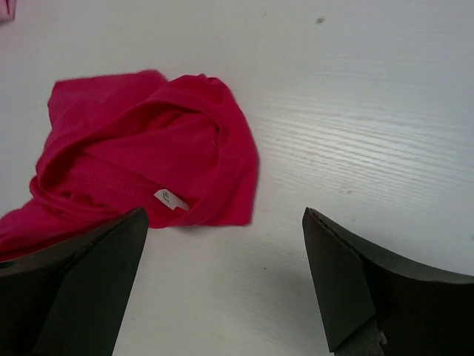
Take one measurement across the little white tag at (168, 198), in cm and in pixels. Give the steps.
Real size: about 2.8 cm
Endpoints: (157, 190), (182, 209)
Apparent size = sqrt((182 - 157)^2 + (209 - 190)^2) = 31 px
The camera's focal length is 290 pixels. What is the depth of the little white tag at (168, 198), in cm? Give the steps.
Distance from the camera = focal length * real size / apparent size = 290 * 2.8 / 31 = 26.2 cm
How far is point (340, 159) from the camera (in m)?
0.248
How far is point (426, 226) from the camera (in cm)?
22.0
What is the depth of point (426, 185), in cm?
22.1
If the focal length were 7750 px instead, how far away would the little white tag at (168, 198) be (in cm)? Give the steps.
Distance from the camera = focal length * real size / apparent size = 7750 * 2.8 / 31 = 700.0 cm
